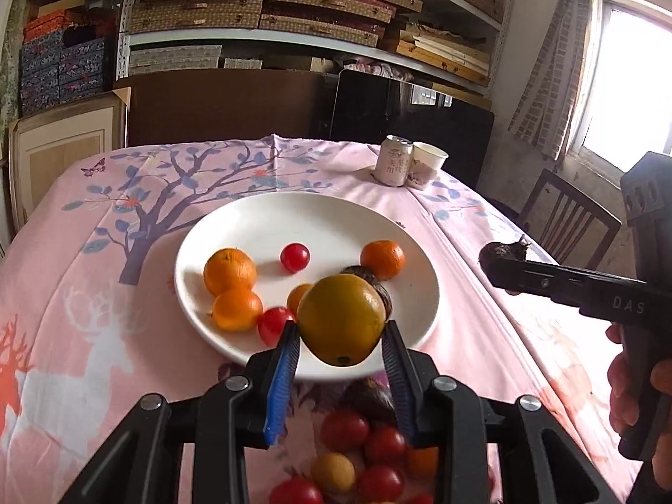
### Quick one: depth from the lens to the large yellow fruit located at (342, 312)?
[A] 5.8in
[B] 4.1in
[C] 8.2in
B

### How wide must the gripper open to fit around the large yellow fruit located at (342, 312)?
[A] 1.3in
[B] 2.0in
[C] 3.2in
A

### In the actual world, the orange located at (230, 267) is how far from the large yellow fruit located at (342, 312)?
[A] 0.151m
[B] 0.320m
A

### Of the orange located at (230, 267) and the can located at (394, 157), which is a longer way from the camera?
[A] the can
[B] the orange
A

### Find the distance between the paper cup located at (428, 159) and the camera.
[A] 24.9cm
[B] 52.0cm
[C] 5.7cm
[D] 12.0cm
B

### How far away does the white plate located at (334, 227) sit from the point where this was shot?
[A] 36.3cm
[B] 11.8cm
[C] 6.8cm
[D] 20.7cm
A

